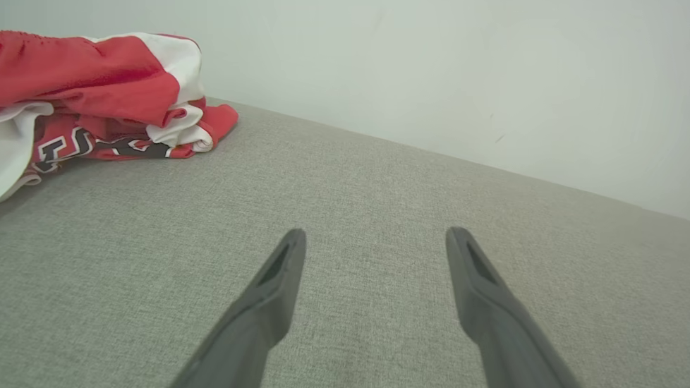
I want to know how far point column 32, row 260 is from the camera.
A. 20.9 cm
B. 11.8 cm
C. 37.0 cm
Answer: A. 20.9 cm
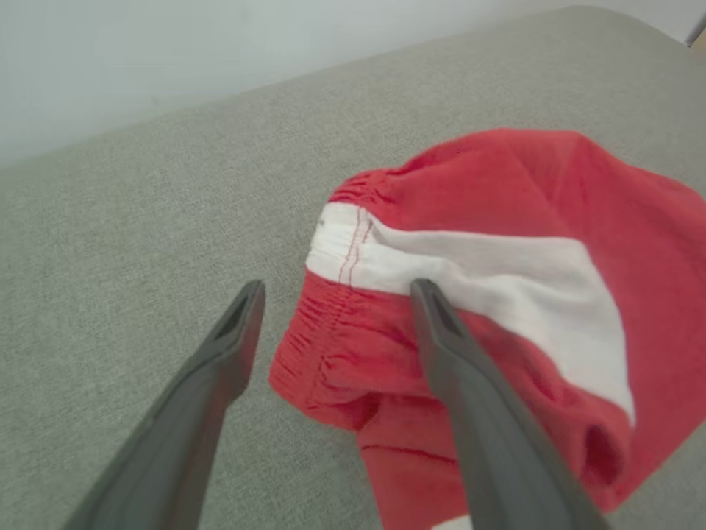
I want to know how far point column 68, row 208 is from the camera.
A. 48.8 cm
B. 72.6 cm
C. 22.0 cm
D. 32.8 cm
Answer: C. 22.0 cm
